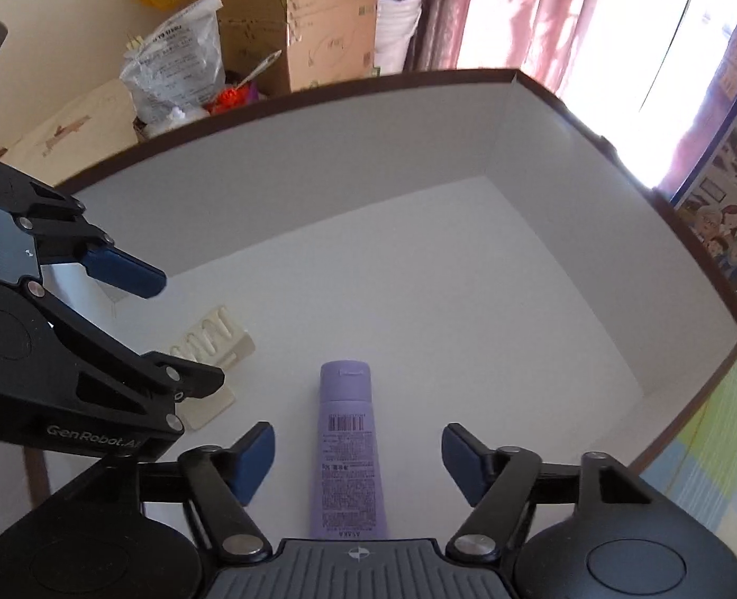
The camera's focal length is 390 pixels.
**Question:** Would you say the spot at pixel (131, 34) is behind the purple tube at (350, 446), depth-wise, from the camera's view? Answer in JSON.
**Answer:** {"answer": true}

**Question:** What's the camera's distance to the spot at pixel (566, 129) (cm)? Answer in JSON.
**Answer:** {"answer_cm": 23.1}

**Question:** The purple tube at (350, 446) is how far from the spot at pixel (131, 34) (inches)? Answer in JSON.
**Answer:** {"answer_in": 62.0}

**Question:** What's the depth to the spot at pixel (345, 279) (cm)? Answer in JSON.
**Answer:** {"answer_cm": 27.8}

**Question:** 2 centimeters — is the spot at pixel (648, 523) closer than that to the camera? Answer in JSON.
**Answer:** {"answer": false}

